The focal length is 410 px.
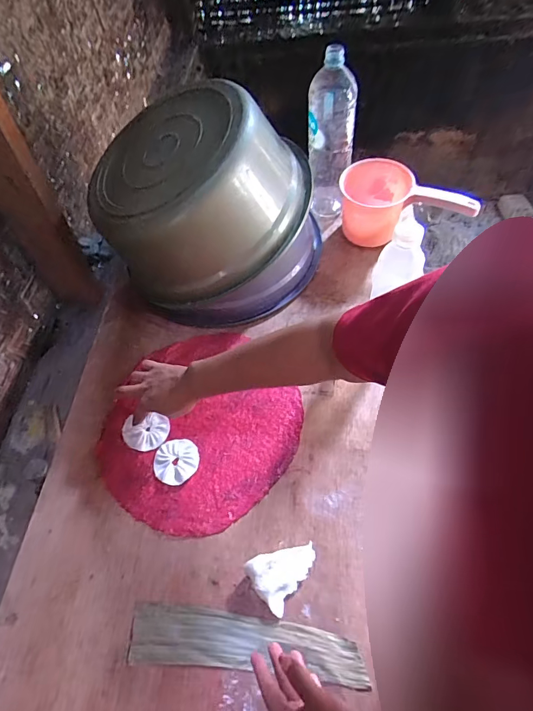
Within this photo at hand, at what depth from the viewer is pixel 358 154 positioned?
6.669ft

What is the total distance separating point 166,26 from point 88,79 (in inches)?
28.74

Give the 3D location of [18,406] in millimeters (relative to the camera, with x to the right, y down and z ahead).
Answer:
(-503, 103, 838)

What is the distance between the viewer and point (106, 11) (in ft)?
3.555

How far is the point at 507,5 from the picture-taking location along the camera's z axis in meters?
1.580

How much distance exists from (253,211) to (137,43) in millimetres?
1015

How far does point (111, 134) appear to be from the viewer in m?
1.186

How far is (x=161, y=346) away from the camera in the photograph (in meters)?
0.805

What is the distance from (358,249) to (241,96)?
1.235ft

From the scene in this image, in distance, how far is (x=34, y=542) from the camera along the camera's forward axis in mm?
613

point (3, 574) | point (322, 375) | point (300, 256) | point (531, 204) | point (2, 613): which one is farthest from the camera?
point (531, 204)

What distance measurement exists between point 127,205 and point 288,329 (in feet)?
1.212

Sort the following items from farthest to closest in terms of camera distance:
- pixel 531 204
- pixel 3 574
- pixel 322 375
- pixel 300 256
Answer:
1. pixel 531 204
2. pixel 300 256
3. pixel 3 574
4. pixel 322 375

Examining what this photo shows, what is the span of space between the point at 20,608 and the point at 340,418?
53.6 centimetres

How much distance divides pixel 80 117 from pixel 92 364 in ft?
2.172

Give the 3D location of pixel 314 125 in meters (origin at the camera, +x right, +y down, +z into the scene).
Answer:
(0.090, -0.428, 0.772)

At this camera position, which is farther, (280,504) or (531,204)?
(531,204)

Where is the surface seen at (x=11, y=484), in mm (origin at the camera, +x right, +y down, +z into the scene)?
(-462, 234, 749)

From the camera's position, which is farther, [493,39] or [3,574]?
[493,39]

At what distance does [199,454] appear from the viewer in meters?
0.673

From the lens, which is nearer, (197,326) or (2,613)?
(2,613)

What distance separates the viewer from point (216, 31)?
1690mm

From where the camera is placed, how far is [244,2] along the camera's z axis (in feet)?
5.322
